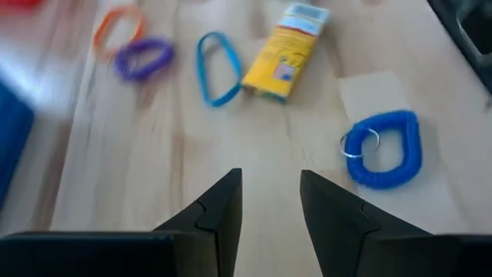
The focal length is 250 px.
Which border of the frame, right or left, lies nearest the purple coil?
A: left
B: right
A
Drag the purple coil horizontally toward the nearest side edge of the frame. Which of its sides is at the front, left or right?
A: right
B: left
B
